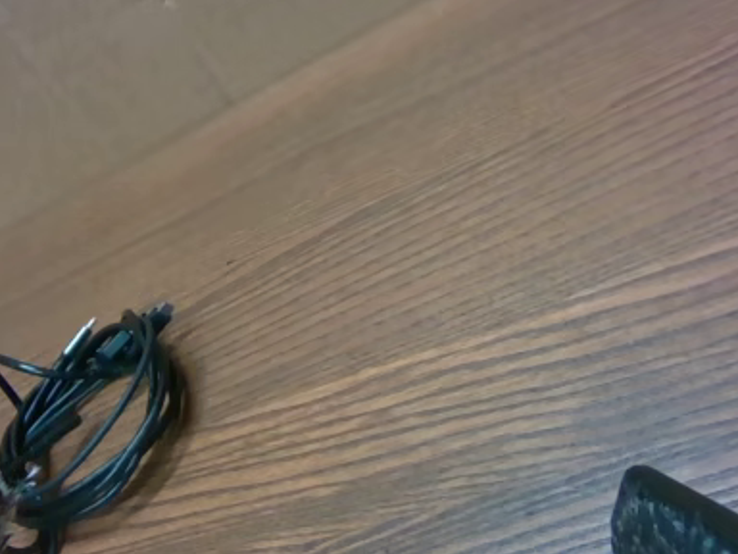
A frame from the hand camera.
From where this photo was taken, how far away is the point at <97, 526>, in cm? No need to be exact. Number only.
30
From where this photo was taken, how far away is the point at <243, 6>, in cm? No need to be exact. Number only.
54
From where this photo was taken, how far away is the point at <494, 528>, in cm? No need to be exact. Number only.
22
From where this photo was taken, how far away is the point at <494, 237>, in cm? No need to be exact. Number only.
31
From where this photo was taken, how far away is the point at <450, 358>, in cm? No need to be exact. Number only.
27
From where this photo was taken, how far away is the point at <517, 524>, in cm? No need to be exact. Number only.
21
